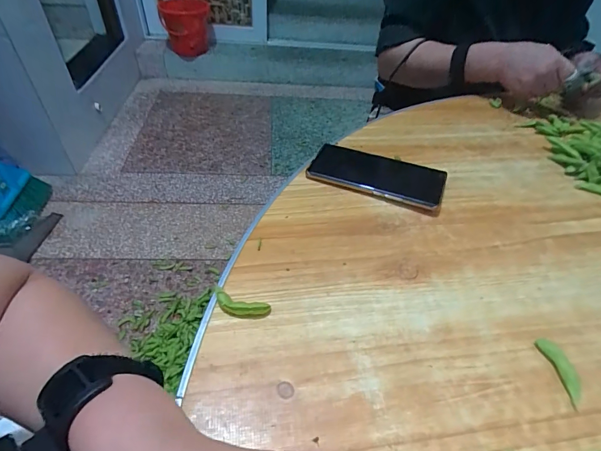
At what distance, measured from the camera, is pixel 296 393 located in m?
0.269

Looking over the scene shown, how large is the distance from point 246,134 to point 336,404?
139.0 centimetres

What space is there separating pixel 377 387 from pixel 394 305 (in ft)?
0.256

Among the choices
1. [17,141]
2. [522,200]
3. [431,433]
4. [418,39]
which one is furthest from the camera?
[17,141]

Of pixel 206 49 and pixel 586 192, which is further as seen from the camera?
pixel 206 49

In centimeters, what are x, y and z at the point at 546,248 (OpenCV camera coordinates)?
(26.7, 2.5, 38.5)

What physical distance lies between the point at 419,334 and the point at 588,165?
1.176ft

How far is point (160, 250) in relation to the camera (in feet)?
4.072

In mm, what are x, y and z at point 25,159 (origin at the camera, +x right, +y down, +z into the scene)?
(-1032, -246, 1329)

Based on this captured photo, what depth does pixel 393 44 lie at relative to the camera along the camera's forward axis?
62.0cm

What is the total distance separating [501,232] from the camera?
39.7 centimetres

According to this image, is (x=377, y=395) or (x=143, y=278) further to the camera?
(x=143, y=278)

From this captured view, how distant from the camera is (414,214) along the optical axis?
16.10 inches

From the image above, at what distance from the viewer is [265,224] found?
392 millimetres

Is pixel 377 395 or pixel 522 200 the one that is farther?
pixel 522 200

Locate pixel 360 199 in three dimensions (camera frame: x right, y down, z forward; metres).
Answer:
(0.071, -0.031, 0.422)

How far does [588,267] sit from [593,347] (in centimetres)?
9.8

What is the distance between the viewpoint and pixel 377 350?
0.297 meters

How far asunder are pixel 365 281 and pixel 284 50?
1.278 meters

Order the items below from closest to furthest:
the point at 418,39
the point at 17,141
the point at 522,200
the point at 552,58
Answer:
the point at 522,200, the point at 552,58, the point at 418,39, the point at 17,141

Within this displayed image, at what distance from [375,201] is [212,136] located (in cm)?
122.6

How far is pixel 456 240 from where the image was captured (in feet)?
1.266

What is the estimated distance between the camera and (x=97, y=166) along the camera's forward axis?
1.409 metres
